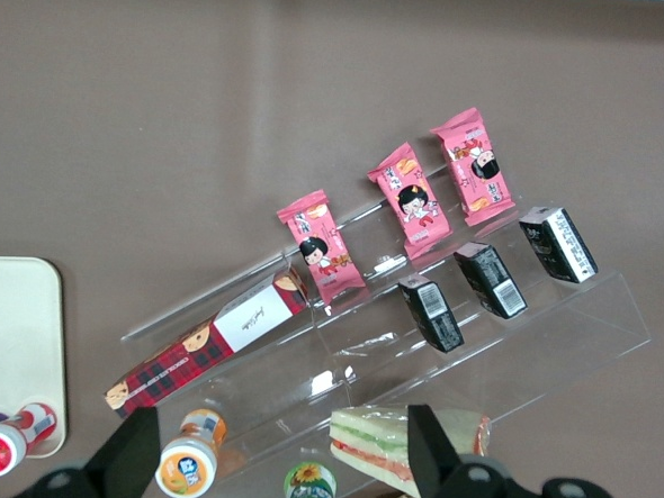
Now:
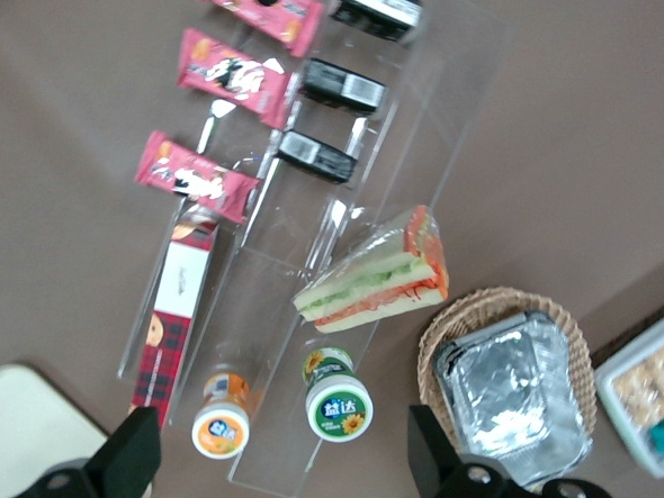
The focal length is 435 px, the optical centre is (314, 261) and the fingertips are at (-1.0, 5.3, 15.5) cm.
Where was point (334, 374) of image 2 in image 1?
out of view
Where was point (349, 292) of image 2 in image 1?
[392, 449]
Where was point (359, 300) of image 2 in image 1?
[393, 461]
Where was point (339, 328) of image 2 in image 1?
[349, 463]
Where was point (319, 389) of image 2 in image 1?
out of view
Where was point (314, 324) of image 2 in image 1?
[333, 442]
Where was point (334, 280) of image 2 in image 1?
[388, 428]
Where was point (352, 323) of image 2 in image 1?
[371, 472]
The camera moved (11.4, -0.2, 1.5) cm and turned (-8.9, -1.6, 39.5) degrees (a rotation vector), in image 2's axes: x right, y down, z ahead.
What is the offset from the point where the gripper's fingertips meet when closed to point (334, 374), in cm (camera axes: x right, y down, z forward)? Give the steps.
Same point in image 1: out of view, so can't triangulate
Depth by eye ≈ 37.1 cm
Right of the camera = (x - centre x) · depth / focal length = (334 - 314) · 37.1 / 435 = 1.7 cm
Down from the camera = (y - centre y) · depth / focal length = (374 - 261) · 37.1 / 435 = 9.6 cm
From the fingertips = (right, down, depth) - fingertips = (1.7, 9.6, 37.1) - (-1.0, 5.3, 15.5) = (2.7, 4.3, 21.6) cm
If I closed now, would that point be between the fingertips? no
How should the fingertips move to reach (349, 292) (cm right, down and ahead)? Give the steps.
Same point in image 1: (392, 449)
Lens distortion: small
Without the rotation = (392, 449) rotated by (8.9, 1.6, -39.5) degrees = (477, 288)
Parallax in x = 477 - 349 = 128 px
Pixels from centre = 477 - 314 = 163 px
Depth = (focal length · move right - pixels from centre · move ahead) / parallax = (435 · 11.4 - 163 · 1.5) / 128 = (4959 - 244.5) / 128 = 4714.5 / 128 = 36.8 cm
Right of the camera = (x - centre x) · depth / focal length = (349 - 314) · 36.8 / 435 = 3.0 cm
Down from the camera = (y - centre y) · depth / focal length = (292 - 261) · 36.8 / 435 = 2.6 cm
From the fingertips = (right, down, depth) - fingertips = (3.0, 2.6, 36.8) - (-1.0, 5.3, 15.5) = (4.0, -2.7, 21.3) cm
If I closed now, would that point be between the fingertips? no
